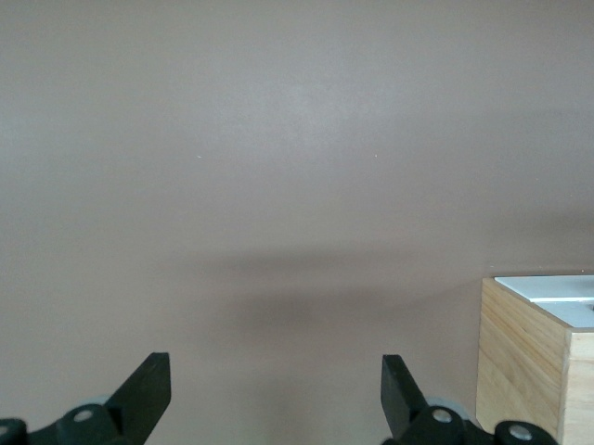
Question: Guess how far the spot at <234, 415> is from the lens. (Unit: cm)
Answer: 62.4 cm

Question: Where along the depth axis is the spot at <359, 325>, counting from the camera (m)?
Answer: 0.599 m

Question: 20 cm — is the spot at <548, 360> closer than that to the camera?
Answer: no

